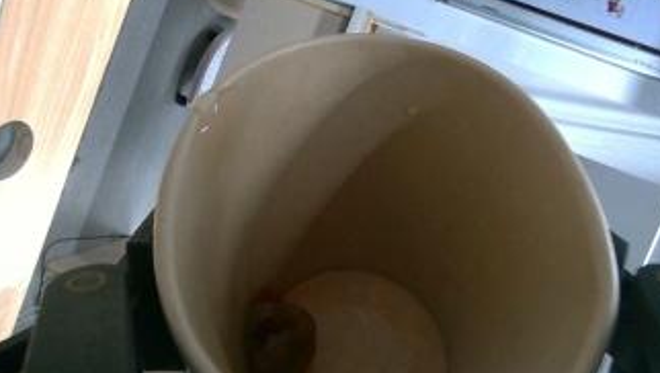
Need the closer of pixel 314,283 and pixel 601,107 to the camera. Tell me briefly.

Between pixel 314,283 and pixel 601,107, the one closer to the camera is pixel 314,283.

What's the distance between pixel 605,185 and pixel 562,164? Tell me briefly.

From pixel 605,185 to pixel 562,164 it is 7.6 feet.

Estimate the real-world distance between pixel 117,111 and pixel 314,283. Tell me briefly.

Between pixel 117,111 and pixel 314,283, the distance is 5.3 feet.

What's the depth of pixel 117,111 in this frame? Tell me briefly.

Pixel 117,111 lies at roughly 5.1 feet from the camera.

